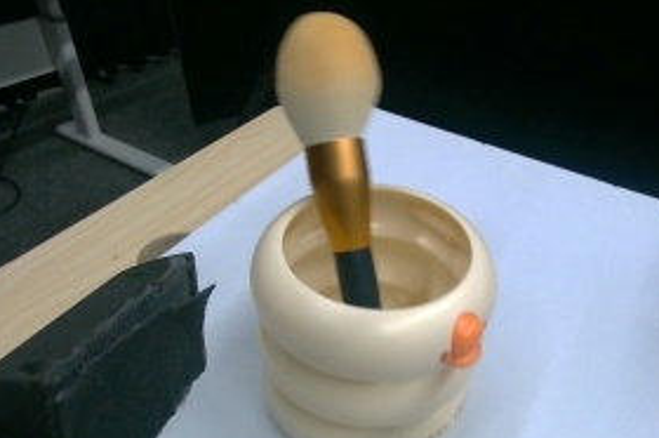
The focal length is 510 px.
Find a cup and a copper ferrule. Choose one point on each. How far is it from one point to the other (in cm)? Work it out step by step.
Cup: pixel (368, 366), depth ≈ 18.5 cm
Copper ferrule: pixel (335, 158), depth ≈ 19.9 cm
Offset across the image ≈ 7.8 cm
Depth offset = 19.9 − 18.5 = 1.4 cm
Straight-line distance = √(offset across the image² + depth offset²) = √(7.8² + 1.4²) = 7.9 cm
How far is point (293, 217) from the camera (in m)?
0.218
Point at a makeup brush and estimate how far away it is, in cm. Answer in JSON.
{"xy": [328, 83], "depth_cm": 19.7}
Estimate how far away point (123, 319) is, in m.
0.063
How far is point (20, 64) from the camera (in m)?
1.458
